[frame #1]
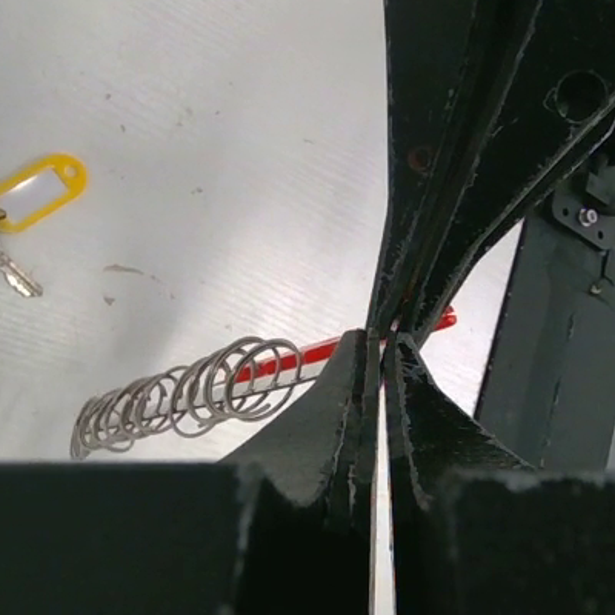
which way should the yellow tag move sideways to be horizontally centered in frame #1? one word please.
right

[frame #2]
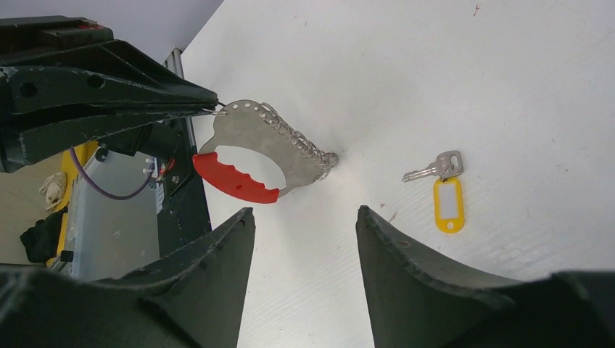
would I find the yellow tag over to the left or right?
right

